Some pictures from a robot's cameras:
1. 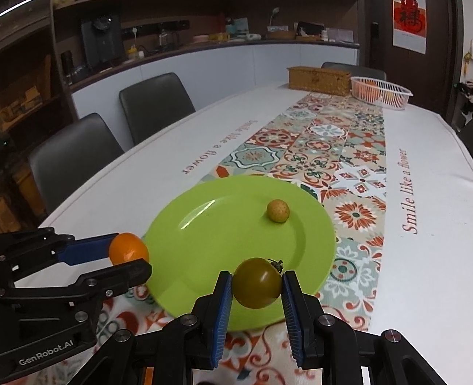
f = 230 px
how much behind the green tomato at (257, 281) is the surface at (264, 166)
27.6 cm.
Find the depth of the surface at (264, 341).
16.0 cm.
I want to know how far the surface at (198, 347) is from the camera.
6.1 cm.
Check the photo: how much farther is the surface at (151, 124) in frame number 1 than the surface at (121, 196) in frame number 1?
61.2 cm.
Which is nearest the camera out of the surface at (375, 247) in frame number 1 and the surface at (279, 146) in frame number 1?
The surface at (375, 247) in frame number 1.
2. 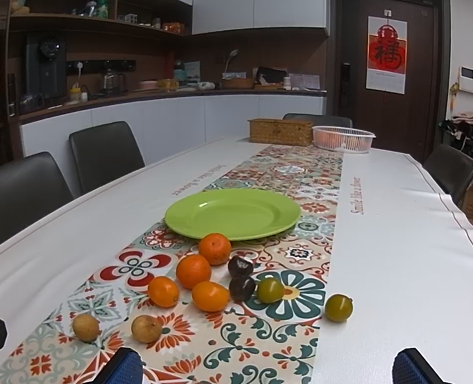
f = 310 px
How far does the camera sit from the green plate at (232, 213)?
52.0 cm.
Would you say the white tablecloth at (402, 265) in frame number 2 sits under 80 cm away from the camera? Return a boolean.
True
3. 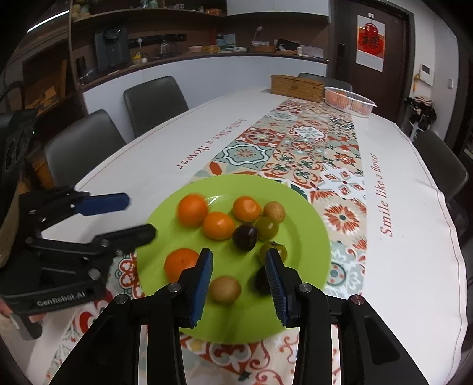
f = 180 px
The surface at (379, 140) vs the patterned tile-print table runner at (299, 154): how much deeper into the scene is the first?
9.0 cm.
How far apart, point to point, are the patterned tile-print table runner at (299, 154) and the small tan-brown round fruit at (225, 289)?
29.6 cm.
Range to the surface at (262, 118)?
49.4 cm.
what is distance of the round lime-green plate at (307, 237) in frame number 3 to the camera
19.4 cm.
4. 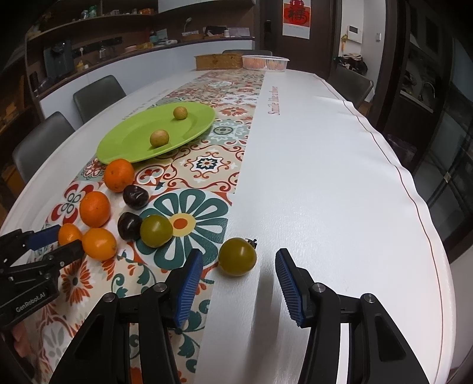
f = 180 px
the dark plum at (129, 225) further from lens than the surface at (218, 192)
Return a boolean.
False
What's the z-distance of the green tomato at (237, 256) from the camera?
11.9 cm.
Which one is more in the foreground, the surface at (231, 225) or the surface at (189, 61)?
The surface at (231, 225).
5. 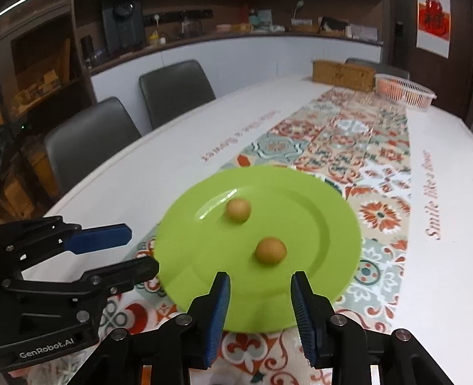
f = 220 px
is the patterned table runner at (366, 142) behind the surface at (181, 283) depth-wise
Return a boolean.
True
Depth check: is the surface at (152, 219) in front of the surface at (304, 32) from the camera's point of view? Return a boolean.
True
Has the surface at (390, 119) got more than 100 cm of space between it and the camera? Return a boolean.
False
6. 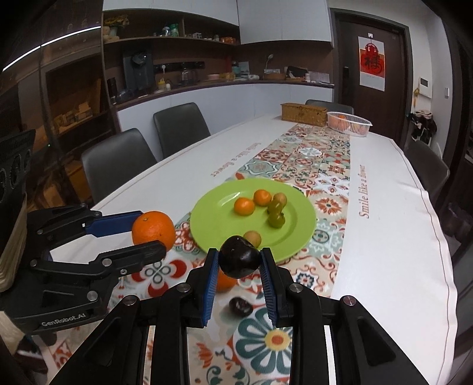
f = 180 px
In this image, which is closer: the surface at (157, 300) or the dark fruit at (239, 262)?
The surface at (157, 300).
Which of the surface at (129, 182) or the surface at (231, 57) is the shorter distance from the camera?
The surface at (129, 182).
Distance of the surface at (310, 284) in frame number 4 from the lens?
8.0 cm.
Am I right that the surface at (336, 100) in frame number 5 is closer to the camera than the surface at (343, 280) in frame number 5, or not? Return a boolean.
False
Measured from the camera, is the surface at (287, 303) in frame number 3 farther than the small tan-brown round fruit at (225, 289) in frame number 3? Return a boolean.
False
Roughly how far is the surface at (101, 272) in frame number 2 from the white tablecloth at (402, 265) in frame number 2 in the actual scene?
40.0 cm.
